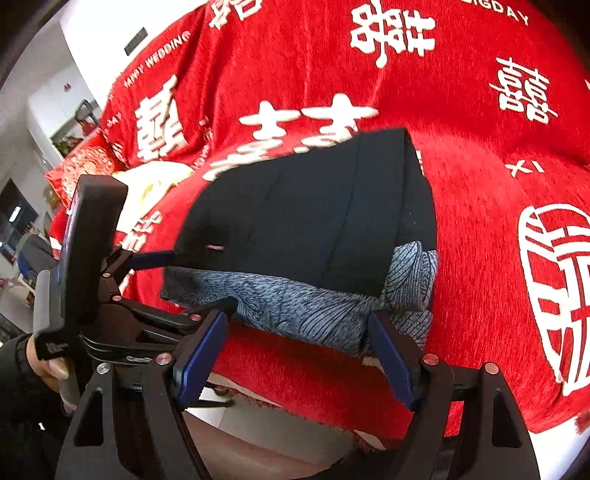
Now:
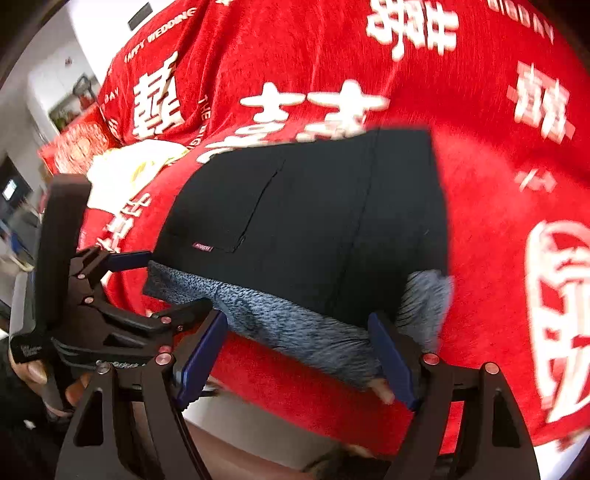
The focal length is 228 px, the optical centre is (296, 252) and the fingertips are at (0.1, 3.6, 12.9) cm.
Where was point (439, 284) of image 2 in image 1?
[424, 253]
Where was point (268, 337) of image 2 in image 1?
[271, 314]
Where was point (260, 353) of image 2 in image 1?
[267, 343]
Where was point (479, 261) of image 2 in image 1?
[468, 244]
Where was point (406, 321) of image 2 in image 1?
[394, 287]
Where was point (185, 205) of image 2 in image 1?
[195, 218]
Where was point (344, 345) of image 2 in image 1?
[333, 308]
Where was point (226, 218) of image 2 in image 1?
[233, 222]
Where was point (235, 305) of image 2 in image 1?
[242, 288]
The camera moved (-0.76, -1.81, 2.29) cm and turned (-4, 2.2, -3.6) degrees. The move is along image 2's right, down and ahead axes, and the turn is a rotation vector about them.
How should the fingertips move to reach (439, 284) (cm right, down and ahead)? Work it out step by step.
In image 1: (424, 253)
Lens distortion: too large to triangulate
Depth by eye ≈ 11.4 cm
Right of the camera ≈ 8.3 cm
Down from the camera ≈ 1.8 cm
Offset = (right, down, depth) - fingertips = (8.3, 1.8, 11.4) - (0.1, 3.6, 12.9) = (8.2, -1.8, -1.5) cm
Is that point where the fingertips would close? no
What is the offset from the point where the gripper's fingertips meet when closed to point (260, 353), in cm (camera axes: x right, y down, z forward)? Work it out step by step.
In image 1: (267, 343)
Lens distortion: small
Without the rotation = (267, 343) rotated by (4, -2.2, 3.6) degrees = (254, 323)
Shift in y = 323 - 353 = -30 px
Pixels from centre = 323 - 252 = 71 px
Depth = (focal length * move down - pixels from centre * move ahead) / shift = (228 * (-1.81) - 71 * 2.29) / (-30) = (-412.68 - 162.59) / (-30) = -575.27 / (-30) = 19.2 cm
Right of the camera ≈ -3.3 cm
Down from the camera ≈ 9.2 cm
Offset = (right, down, depth) - fingertips = (-3.3, 9.2, 19.2) - (0.1, 3.6, 12.9) = (-3.4, 5.6, 6.3) cm
Is that point where the fingertips would close? no
